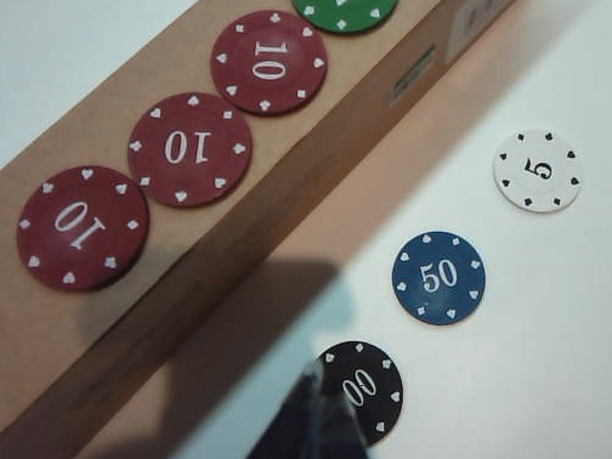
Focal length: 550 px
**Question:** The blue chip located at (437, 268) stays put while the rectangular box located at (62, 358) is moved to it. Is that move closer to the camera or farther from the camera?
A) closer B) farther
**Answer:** B

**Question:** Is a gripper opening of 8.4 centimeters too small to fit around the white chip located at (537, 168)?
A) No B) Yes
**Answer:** A

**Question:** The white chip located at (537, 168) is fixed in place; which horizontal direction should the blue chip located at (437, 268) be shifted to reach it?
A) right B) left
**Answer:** A

